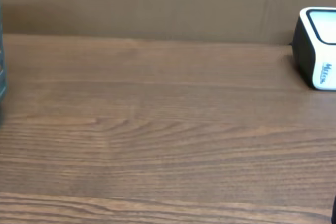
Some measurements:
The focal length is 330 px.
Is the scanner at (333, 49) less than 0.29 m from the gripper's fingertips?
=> No
